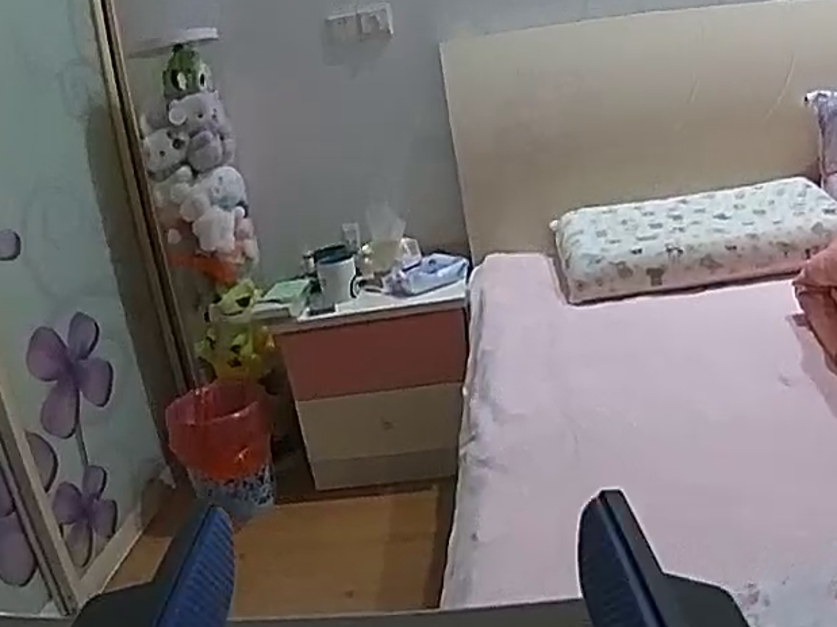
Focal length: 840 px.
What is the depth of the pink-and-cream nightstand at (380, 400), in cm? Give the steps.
Physical size: about 45.9 cm
Endpoints: (367, 292), (390, 481)
Size in pixels = sqrt((390 - 367)^2 + (481 - 292)^2) = 190 px
Depth = focal length * physical size / size in pixels = 840 * 45.9 / 190 = 202.9 cm
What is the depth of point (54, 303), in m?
1.74
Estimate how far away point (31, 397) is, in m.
1.60
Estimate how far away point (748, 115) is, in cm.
190.7
